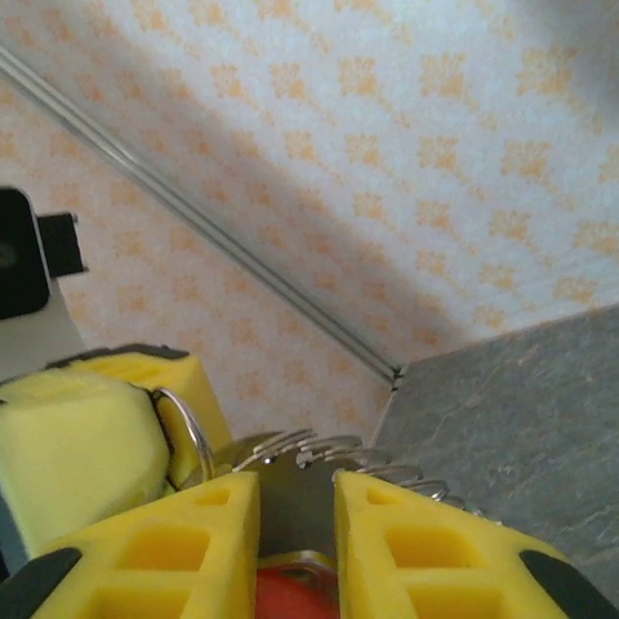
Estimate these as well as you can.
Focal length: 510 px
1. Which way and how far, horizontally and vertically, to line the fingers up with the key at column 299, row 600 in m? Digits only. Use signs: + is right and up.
+0.000, -0.014
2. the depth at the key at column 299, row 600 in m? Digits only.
0.090
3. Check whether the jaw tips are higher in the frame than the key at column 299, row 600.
yes
